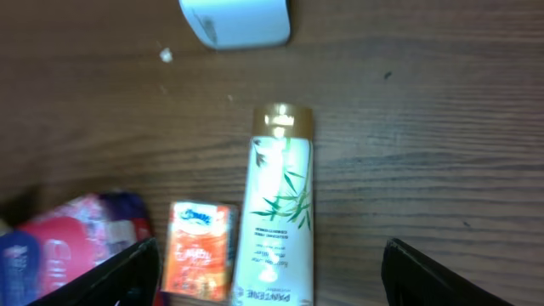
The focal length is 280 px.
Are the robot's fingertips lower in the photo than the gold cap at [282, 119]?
Yes.
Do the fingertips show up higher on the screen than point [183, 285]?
Yes.
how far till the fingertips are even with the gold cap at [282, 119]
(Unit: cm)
12.9 centimetres in the pointing direction.
